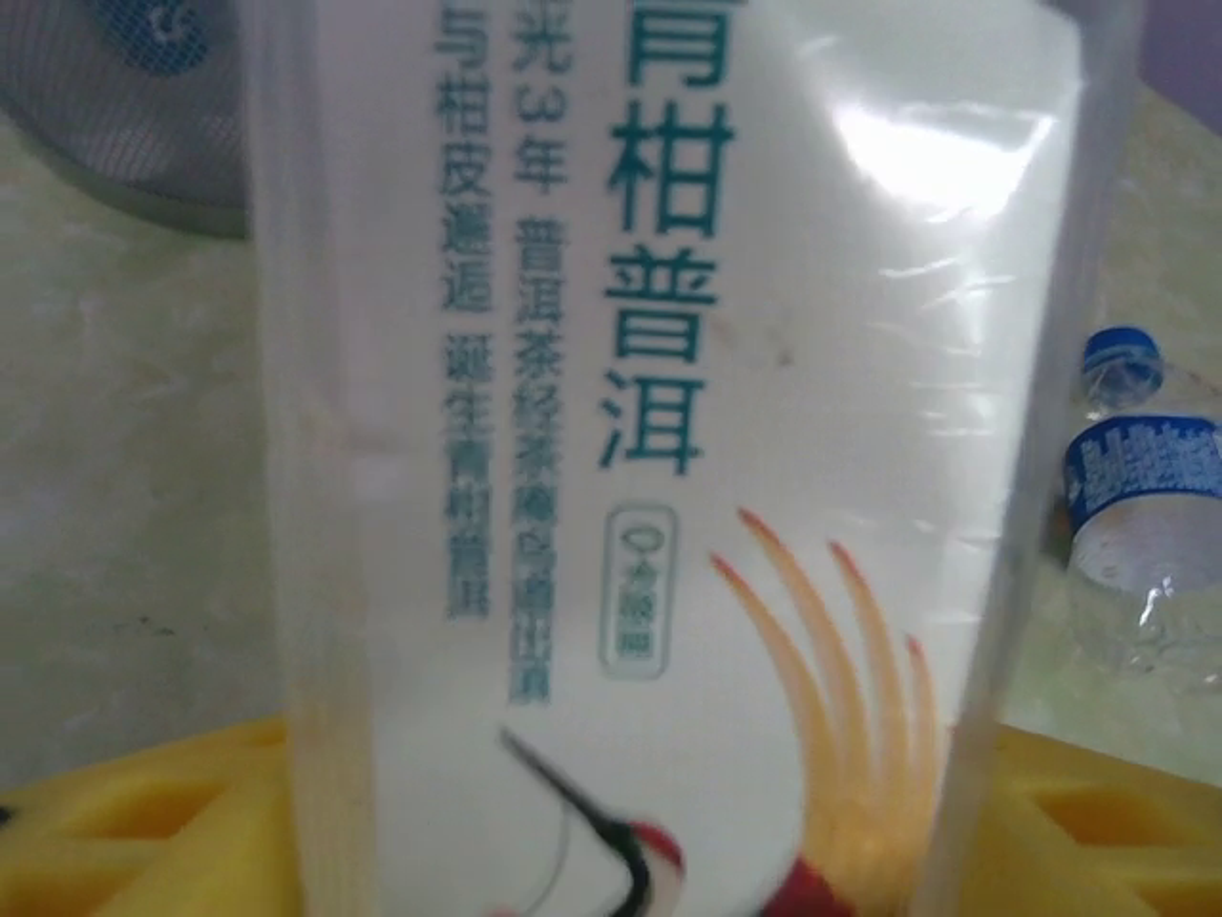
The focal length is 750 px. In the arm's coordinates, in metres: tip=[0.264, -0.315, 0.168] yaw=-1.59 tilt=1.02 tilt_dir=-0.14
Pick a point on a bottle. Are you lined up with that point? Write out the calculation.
Bottle: pixel (1142, 463)
Spot straight below the gripper: (619, 692)
Error right in the picture ≈ 0.207 m
Error up in the picture ≈ 0.107 m
Picture right, in the arm's axes = (cos(yaw), sin(yaw)) = (cos(-1.59), sin(-1.59)) = (-0.019, -1.000)
Picture up, in the arm's axes = (-sin(yaw), cos(yaw)) = (1.000, -0.019)
Move = error right × picture right + error up × picture up = 0.207 × (-0.019, -1.000) + 0.107 × (1.000, -0.019) = (0.103, -0.209) m
Goal = tip + move = (0.264, -0.315) + (0.103, -0.209) = (0.367, -0.524) m
Length of the move = √(0.103² + (-0.209)²) = 0.233 m
Lined up (within 0.02 m)? 0.233 ≥ 0.02, so no
